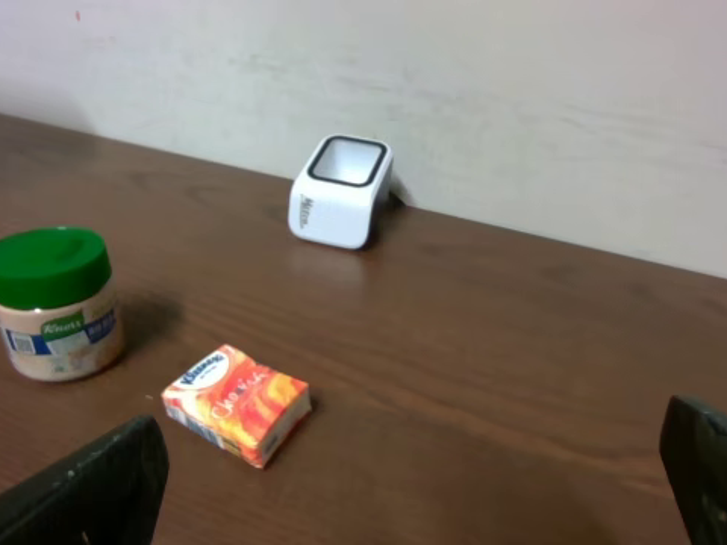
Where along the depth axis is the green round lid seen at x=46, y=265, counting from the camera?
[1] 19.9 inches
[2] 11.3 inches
[2] 11.3 inches
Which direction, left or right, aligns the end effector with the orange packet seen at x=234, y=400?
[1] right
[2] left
[2] left
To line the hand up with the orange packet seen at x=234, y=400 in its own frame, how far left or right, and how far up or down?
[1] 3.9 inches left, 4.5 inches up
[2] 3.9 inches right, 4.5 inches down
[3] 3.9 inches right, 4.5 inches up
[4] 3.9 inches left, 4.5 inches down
[4] 3.9 inches left, 4.5 inches down
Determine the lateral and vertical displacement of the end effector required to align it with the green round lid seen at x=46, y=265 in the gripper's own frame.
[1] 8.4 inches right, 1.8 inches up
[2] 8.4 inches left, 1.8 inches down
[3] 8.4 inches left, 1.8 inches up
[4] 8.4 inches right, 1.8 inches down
[2] 8.4 inches left, 1.8 inches down
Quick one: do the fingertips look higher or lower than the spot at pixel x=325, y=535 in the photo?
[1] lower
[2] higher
[2] higher
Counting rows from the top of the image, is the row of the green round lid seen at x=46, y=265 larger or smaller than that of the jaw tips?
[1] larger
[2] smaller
[2] smaller
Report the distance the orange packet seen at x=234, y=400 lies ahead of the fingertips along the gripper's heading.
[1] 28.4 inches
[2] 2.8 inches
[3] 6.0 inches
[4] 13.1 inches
[3] 6.0 inches
